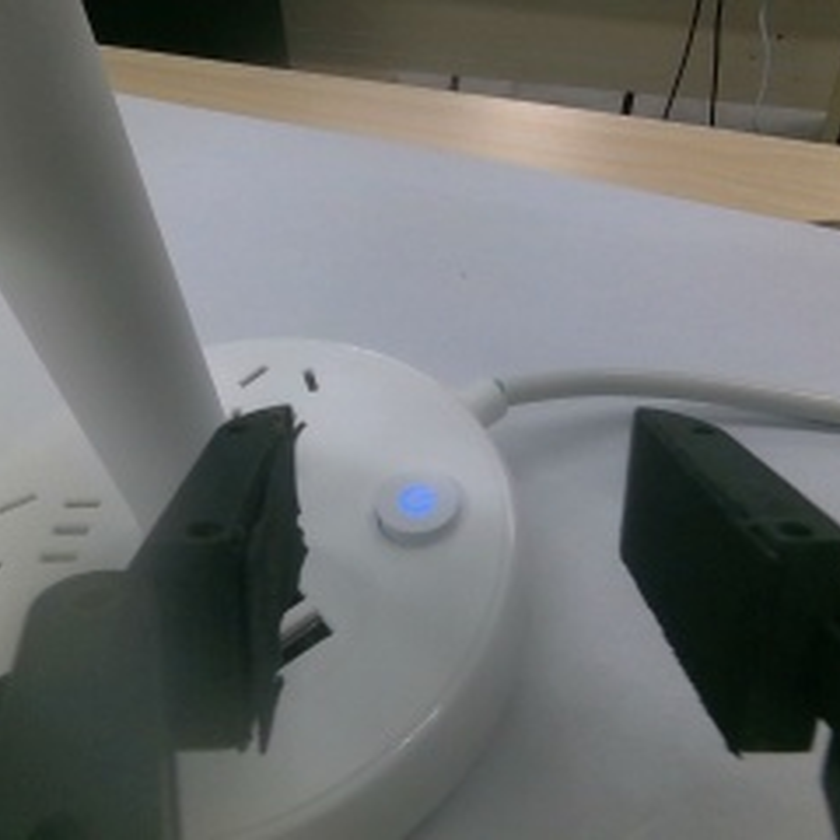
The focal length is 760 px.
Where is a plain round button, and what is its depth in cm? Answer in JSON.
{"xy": [418, 498], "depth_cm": 13.8}
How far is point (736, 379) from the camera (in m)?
0.18
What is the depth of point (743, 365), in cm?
20.0
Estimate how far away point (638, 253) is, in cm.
24.2
